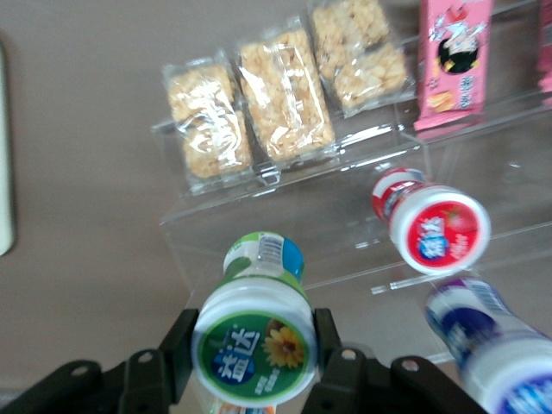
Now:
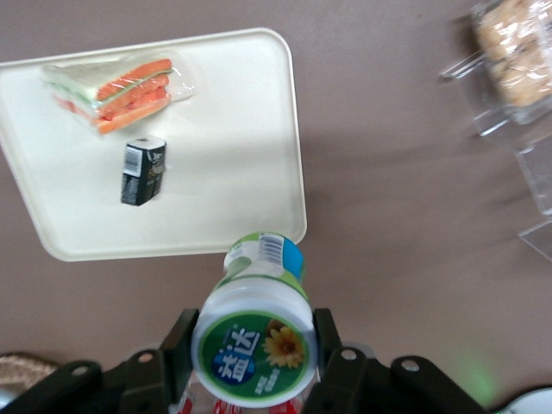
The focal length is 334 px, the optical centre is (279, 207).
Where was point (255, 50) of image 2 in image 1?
out of view
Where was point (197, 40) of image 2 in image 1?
out of view
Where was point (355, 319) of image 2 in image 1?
[70, 356]
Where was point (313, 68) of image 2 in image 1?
[32, 80]
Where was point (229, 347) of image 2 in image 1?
moved
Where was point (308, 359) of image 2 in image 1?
moved
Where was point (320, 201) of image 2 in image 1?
[35, 221]
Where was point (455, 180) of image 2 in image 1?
[174, 236]
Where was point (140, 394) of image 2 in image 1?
on the gripper
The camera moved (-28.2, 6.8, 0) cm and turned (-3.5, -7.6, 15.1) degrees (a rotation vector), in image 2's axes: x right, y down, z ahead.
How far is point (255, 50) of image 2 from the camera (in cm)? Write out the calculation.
Same point in image 1: out of view, so can't triangulate
Estimated depth: about 37.2 cm
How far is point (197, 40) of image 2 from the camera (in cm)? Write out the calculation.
Same point in image 1: out of view, so can't triangulate
Estimated depth: about 37.2 cm
